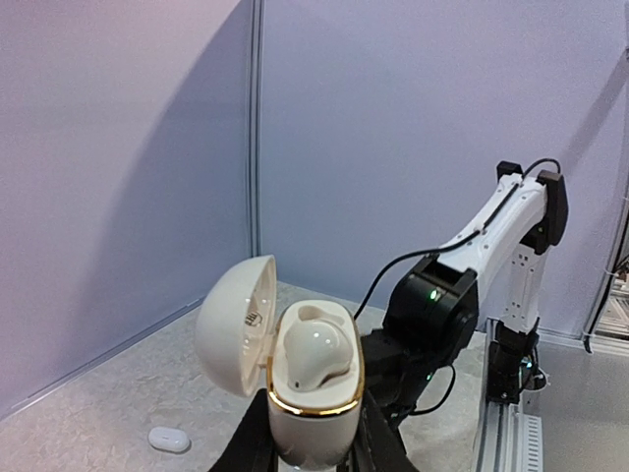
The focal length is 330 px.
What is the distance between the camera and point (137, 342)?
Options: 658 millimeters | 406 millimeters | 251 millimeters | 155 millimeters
658 millimeters
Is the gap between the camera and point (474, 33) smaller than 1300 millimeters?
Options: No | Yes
Yes
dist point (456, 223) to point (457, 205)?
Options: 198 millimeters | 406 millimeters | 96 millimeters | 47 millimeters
47 millimeters
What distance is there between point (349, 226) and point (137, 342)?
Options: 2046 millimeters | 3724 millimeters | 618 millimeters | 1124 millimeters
618 millimeters
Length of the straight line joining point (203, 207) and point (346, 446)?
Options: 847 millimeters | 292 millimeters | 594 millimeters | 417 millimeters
847 millimeters
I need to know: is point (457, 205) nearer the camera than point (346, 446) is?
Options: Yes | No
No
